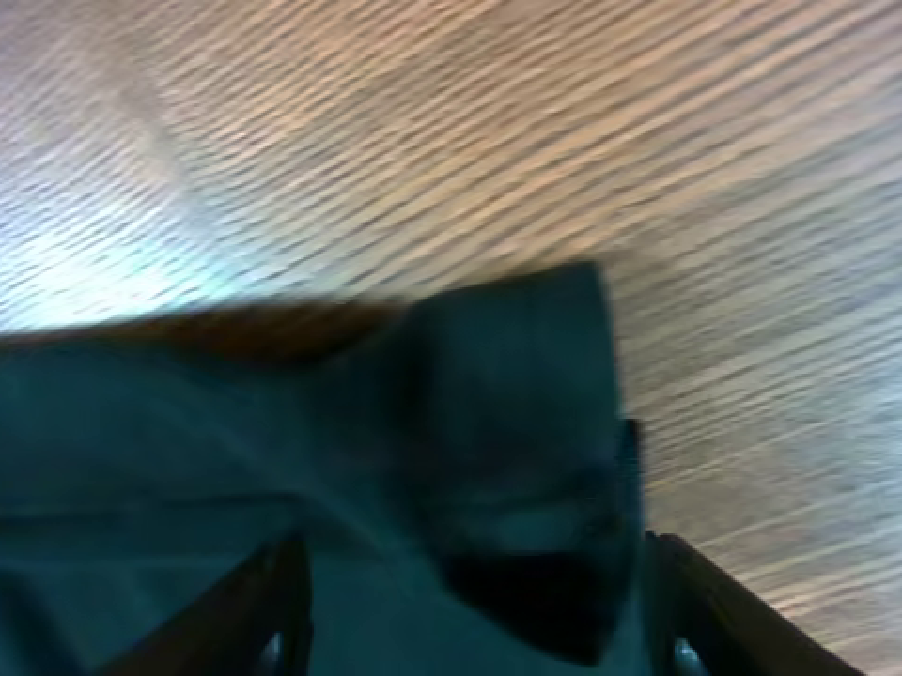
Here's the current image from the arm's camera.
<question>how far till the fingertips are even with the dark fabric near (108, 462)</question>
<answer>4.9 cm</answer>
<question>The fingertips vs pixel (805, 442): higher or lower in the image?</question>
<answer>lower</answer>
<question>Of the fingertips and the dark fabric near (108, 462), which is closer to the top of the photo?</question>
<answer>the dark fabric near (108, 462)</answer>
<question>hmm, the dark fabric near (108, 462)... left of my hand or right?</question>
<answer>left</answer>
